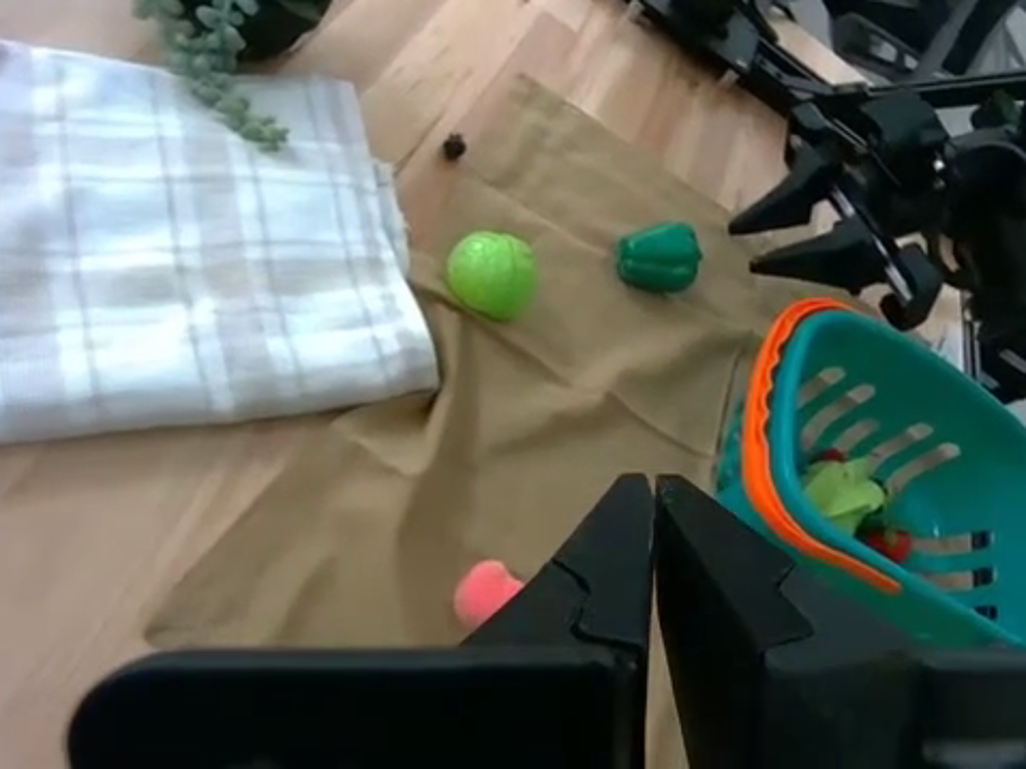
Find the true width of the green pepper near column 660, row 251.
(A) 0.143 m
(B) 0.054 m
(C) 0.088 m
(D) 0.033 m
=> (B) 0.054 m
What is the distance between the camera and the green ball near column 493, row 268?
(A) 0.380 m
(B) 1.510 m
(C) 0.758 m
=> (A) 0.380 m
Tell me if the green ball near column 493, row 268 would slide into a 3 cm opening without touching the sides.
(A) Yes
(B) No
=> (B) No
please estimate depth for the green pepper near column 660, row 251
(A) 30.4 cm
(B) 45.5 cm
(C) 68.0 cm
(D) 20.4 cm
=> (B) 45.5 cm
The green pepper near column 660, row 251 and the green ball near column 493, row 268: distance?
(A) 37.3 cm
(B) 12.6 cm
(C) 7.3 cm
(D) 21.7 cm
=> (B) 12.6 cm
